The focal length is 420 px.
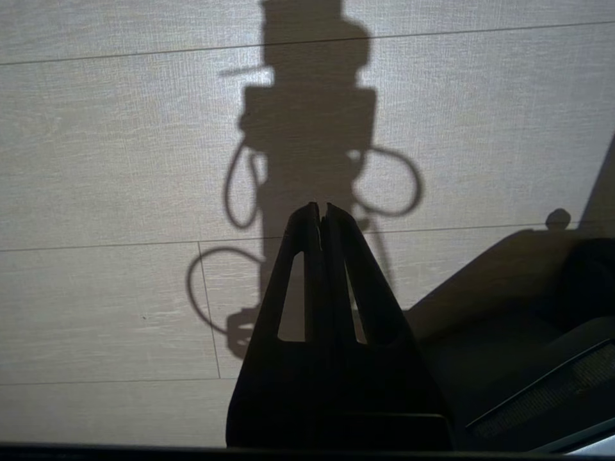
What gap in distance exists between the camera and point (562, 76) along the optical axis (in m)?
0.409

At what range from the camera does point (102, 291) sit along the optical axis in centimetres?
47.8

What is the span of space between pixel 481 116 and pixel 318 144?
16.2 centimetres

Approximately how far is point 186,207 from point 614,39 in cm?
43.9

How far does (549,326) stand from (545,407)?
7.62 inches

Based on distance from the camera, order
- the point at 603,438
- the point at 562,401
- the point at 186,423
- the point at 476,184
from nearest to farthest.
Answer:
the point at 603,438 → the point at 562,401 → the point at 476,184 → the point at 186,423

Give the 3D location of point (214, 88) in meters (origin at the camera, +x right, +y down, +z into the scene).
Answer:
(-0.090, -0.137, 0.399)

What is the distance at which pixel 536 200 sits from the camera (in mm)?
454

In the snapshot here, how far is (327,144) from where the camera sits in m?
0.424

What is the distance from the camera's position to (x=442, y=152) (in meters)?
0.431

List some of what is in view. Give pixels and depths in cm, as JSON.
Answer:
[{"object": "floor", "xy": [65, 161], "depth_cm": 41.9}]

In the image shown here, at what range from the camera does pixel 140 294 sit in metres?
0.480

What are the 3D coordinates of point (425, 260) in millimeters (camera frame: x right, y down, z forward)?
(131, 34, 476)

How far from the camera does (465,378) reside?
0.412 m

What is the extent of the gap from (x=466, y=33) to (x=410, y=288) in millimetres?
267

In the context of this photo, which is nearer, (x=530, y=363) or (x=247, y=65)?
(x=530, y=363)

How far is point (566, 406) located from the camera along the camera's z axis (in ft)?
0.921

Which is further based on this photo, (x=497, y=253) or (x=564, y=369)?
(x=497, y=253)
